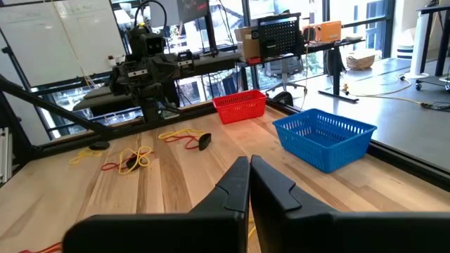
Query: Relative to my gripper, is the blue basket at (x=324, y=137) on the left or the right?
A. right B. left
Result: A.
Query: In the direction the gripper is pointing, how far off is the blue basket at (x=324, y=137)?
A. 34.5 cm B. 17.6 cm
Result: A.
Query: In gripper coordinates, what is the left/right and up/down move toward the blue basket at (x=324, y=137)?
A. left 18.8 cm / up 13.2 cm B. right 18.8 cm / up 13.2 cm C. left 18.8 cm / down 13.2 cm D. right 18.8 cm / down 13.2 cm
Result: D.
